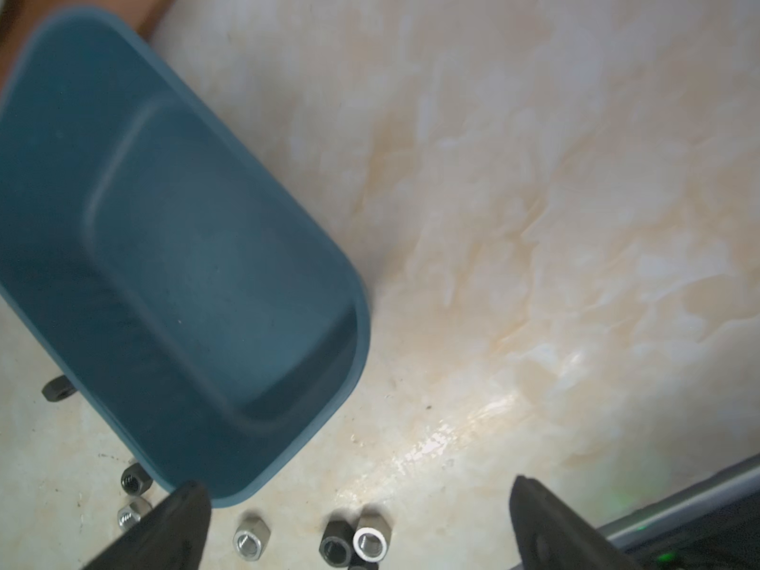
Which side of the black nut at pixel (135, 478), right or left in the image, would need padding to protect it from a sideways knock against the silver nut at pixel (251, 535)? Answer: right
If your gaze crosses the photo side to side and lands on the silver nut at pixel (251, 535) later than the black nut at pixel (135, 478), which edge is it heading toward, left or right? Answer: right
